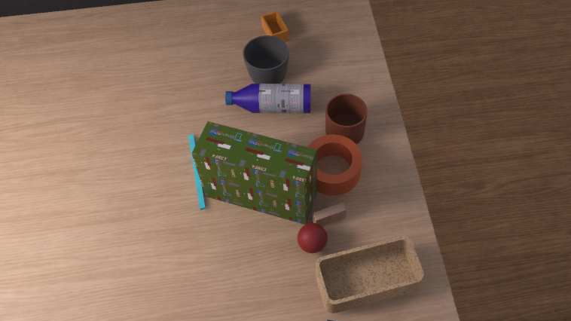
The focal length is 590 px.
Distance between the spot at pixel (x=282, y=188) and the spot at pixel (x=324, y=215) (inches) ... 5
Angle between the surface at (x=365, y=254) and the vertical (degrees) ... 1
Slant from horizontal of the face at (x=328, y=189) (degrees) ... 90
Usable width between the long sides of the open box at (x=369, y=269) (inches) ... 3
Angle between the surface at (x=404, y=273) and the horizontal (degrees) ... 0
